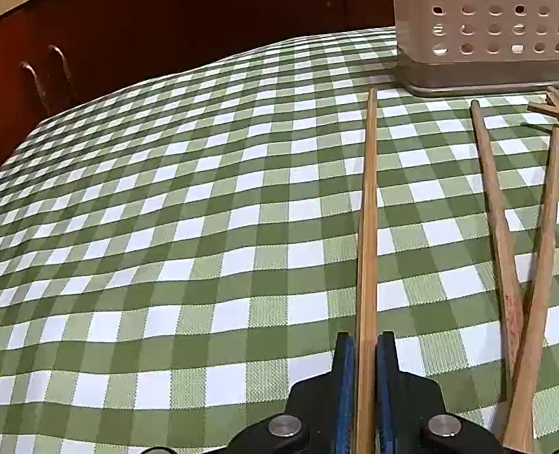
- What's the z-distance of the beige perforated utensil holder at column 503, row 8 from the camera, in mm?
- 209 millimetres.
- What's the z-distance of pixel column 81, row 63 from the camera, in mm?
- 591 millimetres.
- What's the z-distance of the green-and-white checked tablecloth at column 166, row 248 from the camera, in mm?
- 193 millimetres.
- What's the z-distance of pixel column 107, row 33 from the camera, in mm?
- 627 millimetres.
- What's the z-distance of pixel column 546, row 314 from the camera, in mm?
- 115 millimetres.
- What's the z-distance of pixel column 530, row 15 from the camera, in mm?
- 209 millimetres.
